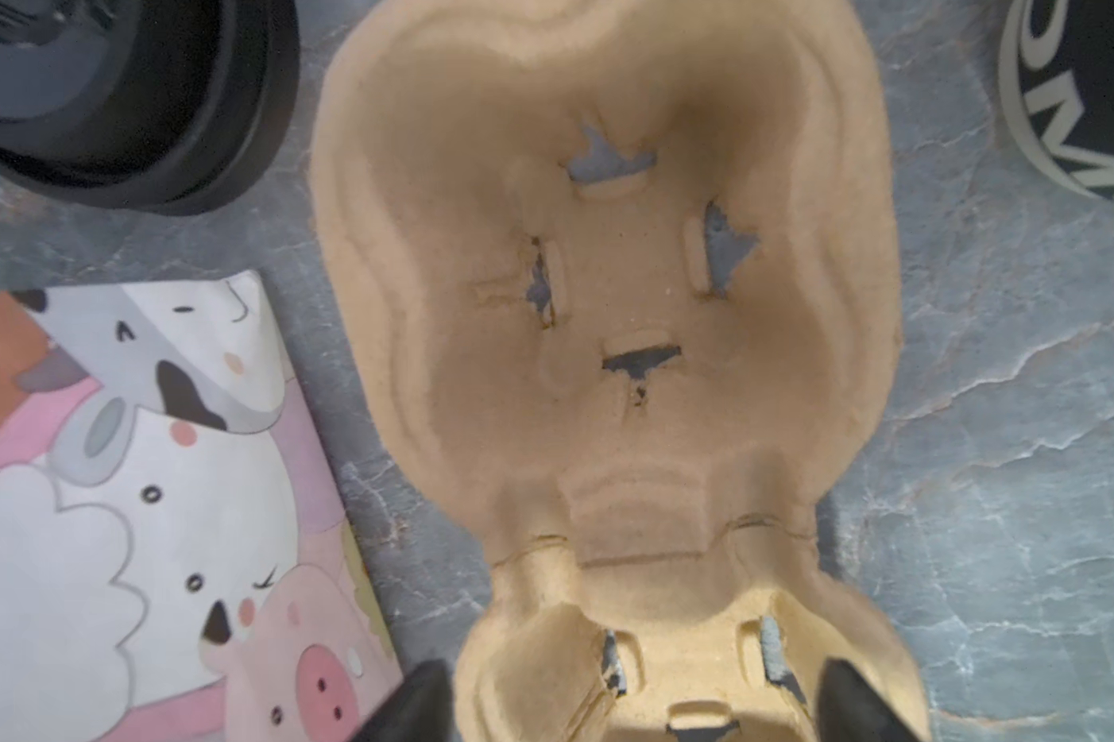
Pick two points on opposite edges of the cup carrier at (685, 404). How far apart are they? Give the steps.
True size ≈ 10.2 cm
Edges: (375, 426), (889, 391)
Apparent size = √((889 - 375)² + (426 - 391)²) = 515 px
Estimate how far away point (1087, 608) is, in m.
0.143
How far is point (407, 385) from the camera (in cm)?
11.0
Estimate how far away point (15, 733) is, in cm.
8.3
